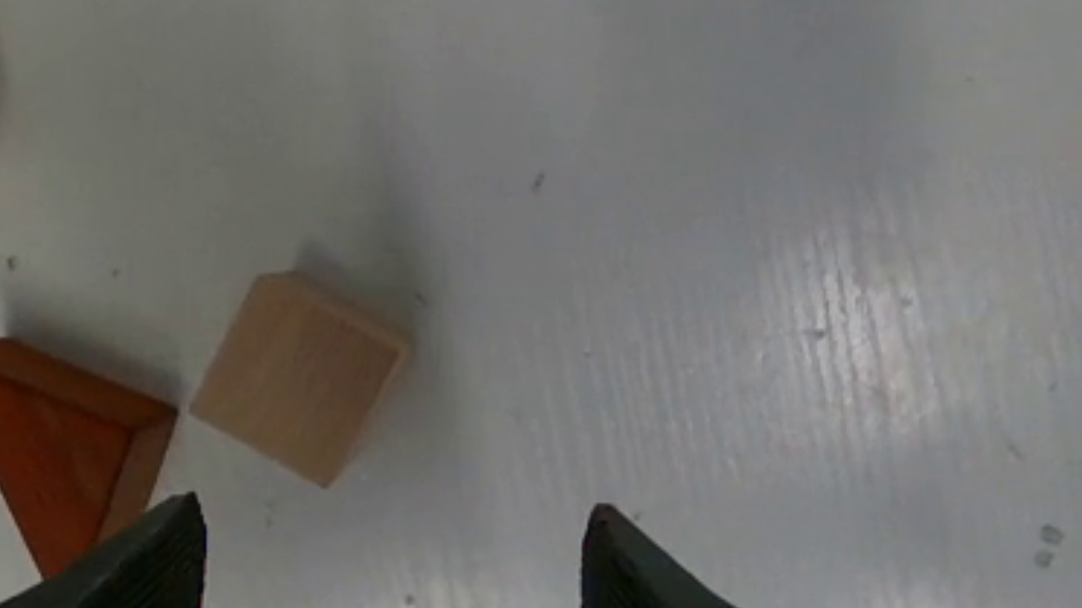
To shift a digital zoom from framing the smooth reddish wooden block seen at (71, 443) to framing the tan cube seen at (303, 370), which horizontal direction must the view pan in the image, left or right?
right
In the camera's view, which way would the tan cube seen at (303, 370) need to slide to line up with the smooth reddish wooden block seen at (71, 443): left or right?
left
